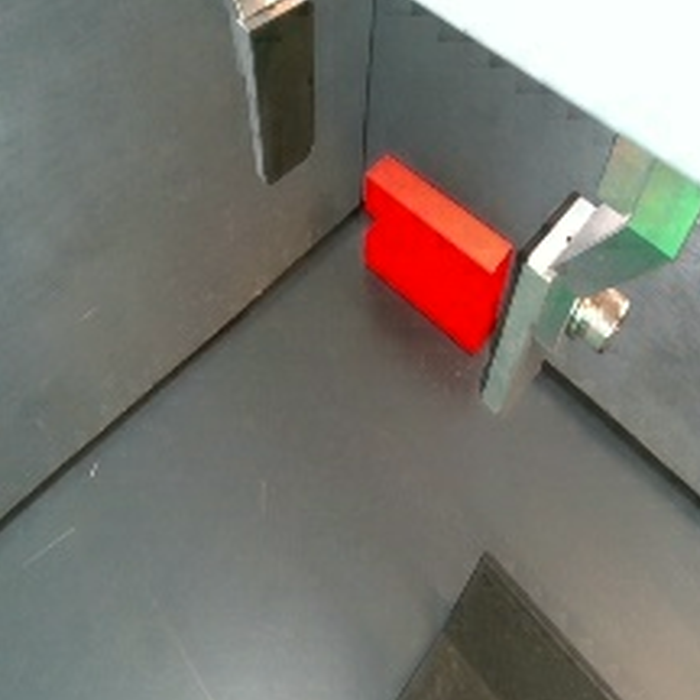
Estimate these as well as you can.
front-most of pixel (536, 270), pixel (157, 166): pixel (536, 270)
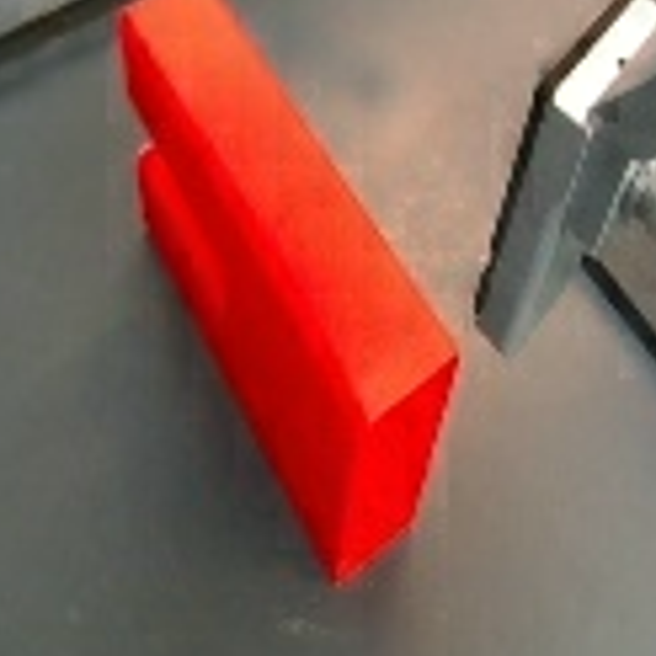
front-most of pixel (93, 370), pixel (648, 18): pixel (648, 18)
